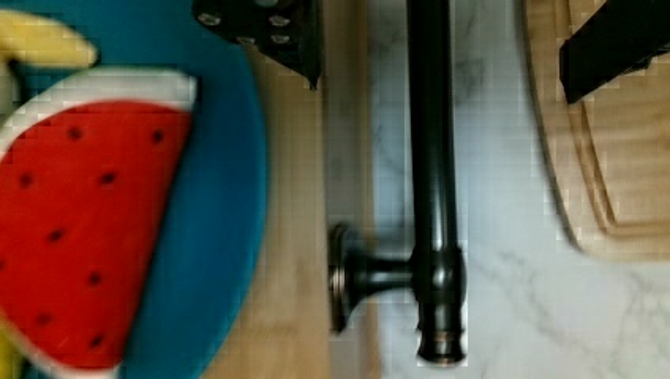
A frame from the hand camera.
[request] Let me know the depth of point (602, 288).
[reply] 0.305m
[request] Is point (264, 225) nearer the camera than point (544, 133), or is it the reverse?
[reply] point (264, 225)
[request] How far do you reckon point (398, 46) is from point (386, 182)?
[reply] 0.094m
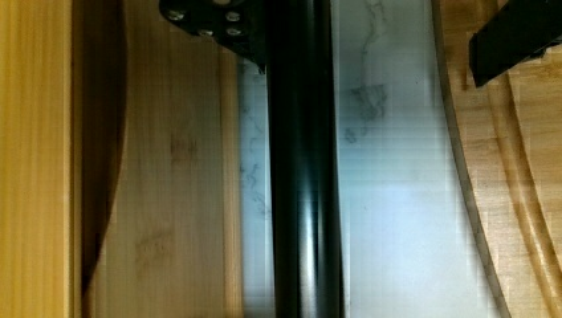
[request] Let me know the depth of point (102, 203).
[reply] 0.107m
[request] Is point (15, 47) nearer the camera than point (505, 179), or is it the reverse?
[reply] point (15, 47)
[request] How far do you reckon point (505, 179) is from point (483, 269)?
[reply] 0.045m
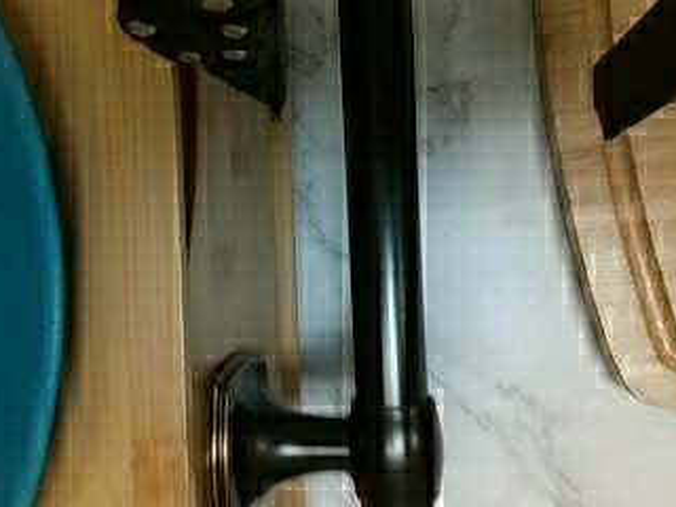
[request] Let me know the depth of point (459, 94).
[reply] 0.271m
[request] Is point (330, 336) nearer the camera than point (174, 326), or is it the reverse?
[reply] point (174, 326)
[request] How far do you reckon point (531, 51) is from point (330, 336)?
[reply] 0.144m
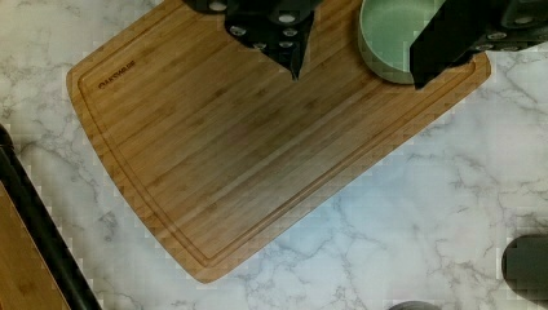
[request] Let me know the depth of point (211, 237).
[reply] 0.430m
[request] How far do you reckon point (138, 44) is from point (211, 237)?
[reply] 0.238m
